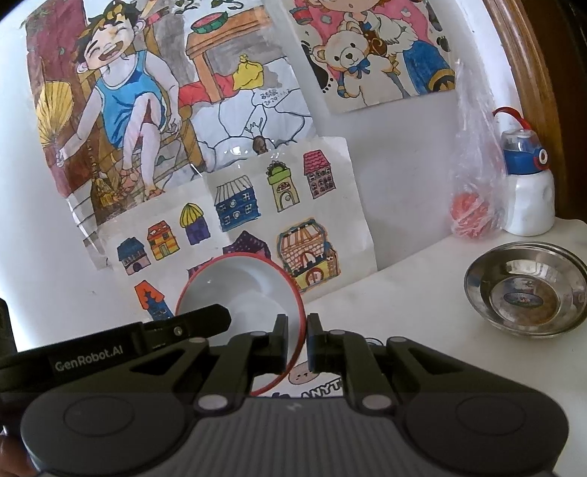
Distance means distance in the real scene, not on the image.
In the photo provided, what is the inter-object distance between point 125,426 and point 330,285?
0.393 meters

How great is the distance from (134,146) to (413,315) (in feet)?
1.388

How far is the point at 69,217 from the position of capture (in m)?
0.321

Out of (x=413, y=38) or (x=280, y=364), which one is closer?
(x=280, y=364)

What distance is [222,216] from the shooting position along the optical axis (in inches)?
14.29

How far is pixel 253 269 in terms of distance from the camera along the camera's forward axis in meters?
0.165

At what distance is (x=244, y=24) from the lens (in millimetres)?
295

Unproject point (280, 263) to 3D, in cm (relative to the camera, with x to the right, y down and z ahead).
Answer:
(-1.9, 3.7, 40.1)

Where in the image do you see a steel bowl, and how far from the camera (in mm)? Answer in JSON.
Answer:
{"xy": [527, 289], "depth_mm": 239}

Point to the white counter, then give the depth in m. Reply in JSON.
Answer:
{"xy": [424, 293], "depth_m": 0.338}

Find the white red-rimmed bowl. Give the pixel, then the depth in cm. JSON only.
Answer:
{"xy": [239, 289], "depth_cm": 17.2}

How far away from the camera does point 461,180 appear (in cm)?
36.4

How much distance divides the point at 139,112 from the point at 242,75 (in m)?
0.144

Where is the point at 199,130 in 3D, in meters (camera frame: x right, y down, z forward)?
(-0.123, -0.143, 0.332)

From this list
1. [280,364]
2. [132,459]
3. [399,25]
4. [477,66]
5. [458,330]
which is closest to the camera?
[132,459]

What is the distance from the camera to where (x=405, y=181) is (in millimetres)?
401

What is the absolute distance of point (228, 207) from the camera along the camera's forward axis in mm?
365

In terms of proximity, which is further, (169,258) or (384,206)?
(384,206)

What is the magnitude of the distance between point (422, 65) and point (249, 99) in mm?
282

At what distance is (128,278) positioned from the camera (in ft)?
1.202
